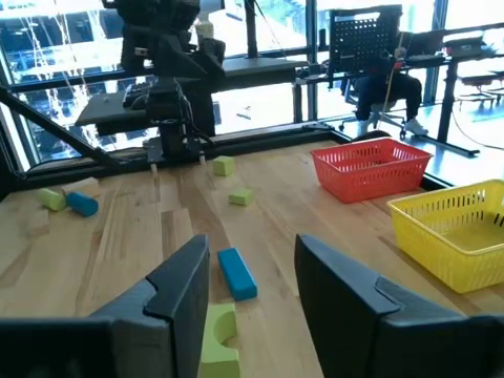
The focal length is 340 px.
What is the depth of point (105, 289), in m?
0.387
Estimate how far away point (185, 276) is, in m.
0.074
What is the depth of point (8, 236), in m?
0.527
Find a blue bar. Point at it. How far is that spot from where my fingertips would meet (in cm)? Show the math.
Where the fingertips would meet: pixel (254, 248), depth: about 10.9 cm
Blue bar: pixel (236, 274), depth: about 36.1 cm
Forward = object depth - fingertip depth = 36.1 - 10.9 = 25.2 cm
Right of the fingertips: about 0.6 cm
Down from the fingertips: about 7.1 cm
Total distance = sqrt(forward^2 + right^2 + down^2) = sqrt(25.2^2 + 0.6^2 + 7.1^2) = 26.2 cm
